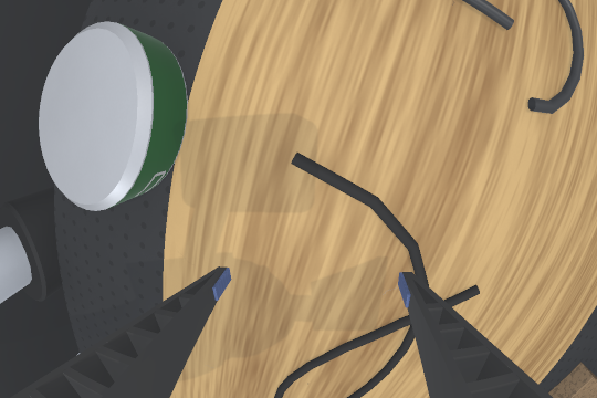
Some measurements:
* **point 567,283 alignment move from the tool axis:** Right: 0.164 m and down: 0.031 m.
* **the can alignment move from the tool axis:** Left: 0.075 m and up: 0.068 m.
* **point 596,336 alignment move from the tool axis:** Right: 0.249 m and down: 0.101 m.
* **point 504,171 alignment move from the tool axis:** Right: 0.090 m and up: 0.040 m.
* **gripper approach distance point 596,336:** 0.021 m.
